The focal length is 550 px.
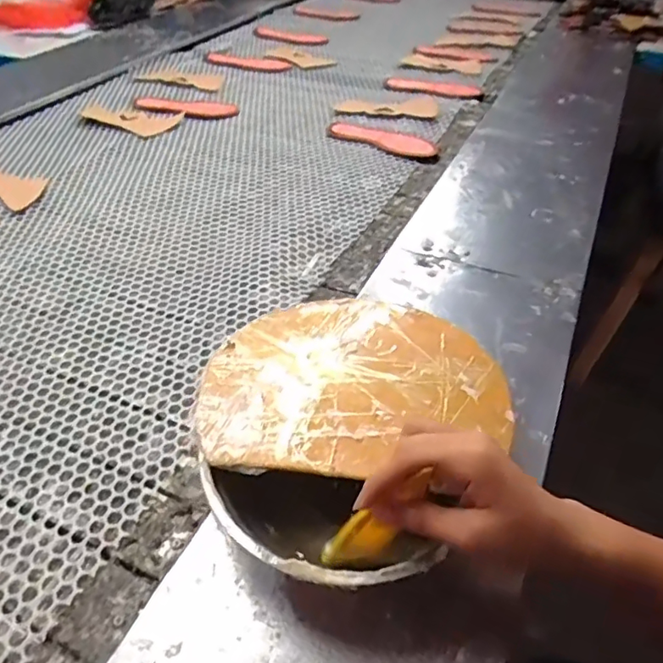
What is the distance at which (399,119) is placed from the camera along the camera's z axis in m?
1.085

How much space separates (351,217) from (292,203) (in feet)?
0.314

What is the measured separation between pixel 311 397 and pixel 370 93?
0.999 meters

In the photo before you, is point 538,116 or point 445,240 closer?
point 445,240

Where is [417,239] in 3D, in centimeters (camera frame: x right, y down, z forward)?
(11.3, -12.1, 72.0)

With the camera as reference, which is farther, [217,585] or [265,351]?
[265,351]

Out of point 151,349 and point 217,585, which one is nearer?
point 217,585

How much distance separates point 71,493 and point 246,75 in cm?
112.7

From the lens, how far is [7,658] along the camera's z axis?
384mm

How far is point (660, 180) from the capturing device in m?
1.154

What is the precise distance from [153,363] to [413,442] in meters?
0.356

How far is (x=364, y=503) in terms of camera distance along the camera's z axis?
0.327 metres

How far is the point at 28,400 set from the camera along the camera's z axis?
22.06 inches

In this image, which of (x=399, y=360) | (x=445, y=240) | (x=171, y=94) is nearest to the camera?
(x=399, y=360)

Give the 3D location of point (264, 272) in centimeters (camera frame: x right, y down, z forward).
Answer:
(-8.6, -7.5, 69.8)

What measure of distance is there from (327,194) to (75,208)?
0.391m

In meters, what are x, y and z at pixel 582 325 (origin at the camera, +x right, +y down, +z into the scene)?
(0.615, -0.016, 1.339)

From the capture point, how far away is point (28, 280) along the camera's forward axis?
708 mm

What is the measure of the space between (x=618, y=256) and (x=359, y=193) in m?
0.727

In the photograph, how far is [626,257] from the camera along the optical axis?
1.247 metres

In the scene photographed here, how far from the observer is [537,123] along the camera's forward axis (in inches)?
39.95

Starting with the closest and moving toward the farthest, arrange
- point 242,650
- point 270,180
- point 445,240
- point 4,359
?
point 242,650, point 4,359, point 445,240, point 270,180

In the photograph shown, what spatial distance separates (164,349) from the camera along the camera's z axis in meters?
0.610
